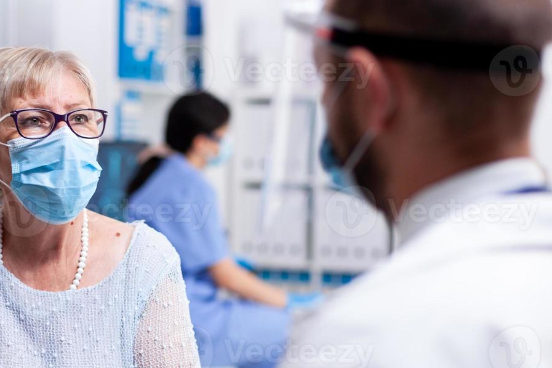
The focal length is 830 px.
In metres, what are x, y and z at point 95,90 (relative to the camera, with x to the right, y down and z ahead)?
(-0.31, -0.16, 1.42)

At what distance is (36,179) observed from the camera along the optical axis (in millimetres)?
1304

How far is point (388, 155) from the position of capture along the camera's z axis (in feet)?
2.41

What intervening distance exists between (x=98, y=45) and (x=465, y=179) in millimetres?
2978

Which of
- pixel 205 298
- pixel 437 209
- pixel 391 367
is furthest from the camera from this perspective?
pixel 205 298

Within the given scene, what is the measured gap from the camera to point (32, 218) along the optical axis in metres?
1.35

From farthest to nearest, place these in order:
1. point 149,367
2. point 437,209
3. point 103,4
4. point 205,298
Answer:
point 103,4 → point 205,298 → point 149,367 → point 437,209

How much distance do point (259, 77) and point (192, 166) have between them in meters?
0.94

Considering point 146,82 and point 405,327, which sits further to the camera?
point 146,82

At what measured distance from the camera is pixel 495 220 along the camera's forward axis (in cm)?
68

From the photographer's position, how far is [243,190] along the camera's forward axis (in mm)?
3695

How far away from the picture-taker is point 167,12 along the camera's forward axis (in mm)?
3871

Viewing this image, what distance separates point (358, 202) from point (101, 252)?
83.3 inches

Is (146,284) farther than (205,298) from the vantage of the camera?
No

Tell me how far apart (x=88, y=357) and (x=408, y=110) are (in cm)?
76

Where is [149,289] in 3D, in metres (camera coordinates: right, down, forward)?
(-0.21, 0.17, 1.32)

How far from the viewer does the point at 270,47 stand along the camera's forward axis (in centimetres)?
386

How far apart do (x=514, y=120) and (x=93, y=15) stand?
299 centimetres

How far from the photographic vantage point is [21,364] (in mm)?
1248

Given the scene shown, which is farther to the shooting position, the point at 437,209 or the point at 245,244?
the point at 245,244

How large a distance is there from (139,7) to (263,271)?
50.3 inches

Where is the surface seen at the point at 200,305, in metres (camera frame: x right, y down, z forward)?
(-0.26, 0.43, 2.86)

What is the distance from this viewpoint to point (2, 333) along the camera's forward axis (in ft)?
4.15
